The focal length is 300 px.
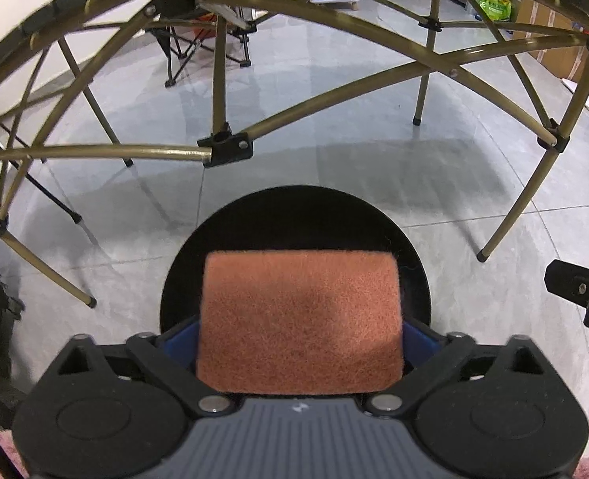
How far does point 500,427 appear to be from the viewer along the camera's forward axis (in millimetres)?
40

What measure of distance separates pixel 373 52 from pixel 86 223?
1189mm

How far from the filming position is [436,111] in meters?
0.758

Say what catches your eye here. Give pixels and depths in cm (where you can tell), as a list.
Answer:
- folding chair [208, 40]
- orange scouring sponge [298, 320]: 12.5 cm
- black bin [295, 214]: 30.3 cm

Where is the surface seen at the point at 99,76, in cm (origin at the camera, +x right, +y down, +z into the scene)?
(-117.8, -97.9, 128.5)

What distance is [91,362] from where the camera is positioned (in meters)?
0.067

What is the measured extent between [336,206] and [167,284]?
170mm

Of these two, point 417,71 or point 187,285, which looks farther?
point 187,285

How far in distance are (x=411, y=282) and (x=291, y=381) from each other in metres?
0.149

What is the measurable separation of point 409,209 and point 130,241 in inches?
24.49

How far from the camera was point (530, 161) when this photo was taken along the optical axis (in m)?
0.637

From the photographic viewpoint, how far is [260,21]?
0.470 meters

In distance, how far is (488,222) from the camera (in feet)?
1.798

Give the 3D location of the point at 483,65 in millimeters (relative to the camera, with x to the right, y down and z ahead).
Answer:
(846, -799, 961)

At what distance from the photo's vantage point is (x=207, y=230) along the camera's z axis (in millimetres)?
267

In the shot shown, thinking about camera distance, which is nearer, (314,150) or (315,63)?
(314,150)

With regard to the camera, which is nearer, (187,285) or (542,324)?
(187,285)

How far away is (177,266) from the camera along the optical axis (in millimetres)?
244
